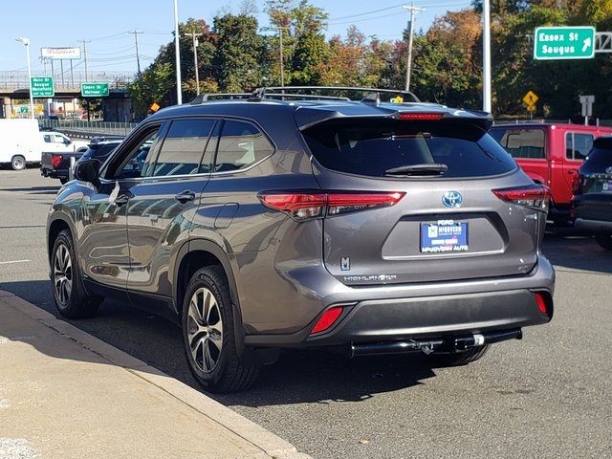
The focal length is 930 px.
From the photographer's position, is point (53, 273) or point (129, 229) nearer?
point (129, 229)

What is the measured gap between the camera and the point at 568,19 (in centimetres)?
5884

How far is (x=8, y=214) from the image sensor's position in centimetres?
2100

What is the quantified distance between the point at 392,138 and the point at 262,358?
161cm

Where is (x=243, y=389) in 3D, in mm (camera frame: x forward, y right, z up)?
(6184, -416, -1064)

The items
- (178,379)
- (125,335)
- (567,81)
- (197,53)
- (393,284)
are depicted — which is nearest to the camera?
(393,284)

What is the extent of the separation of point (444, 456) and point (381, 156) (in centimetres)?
180

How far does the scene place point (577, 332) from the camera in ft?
26.9

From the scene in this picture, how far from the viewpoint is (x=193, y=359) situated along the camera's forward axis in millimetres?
6320

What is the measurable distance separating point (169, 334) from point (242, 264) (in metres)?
2.73

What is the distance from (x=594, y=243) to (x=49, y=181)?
26.6 m

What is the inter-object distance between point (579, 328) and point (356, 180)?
12.6 ft

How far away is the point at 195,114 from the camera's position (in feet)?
22.3

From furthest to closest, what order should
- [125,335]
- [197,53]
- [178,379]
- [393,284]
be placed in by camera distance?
1. [197,53]
2. [125,335]
3. [178,379]
4. [393,284]

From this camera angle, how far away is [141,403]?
555 centimetres

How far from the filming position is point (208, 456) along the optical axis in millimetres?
4648

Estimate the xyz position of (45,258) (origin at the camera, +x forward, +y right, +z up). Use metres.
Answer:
(13.14, -3.68, -0.41)

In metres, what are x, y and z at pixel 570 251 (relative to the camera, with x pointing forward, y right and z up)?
(14.20, 4.03, -0.34)

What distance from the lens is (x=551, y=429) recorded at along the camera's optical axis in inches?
215

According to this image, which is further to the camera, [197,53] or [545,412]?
[197,53]

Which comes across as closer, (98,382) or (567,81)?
(98,382)

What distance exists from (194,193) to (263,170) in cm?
76

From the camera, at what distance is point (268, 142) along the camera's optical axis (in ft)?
19.3
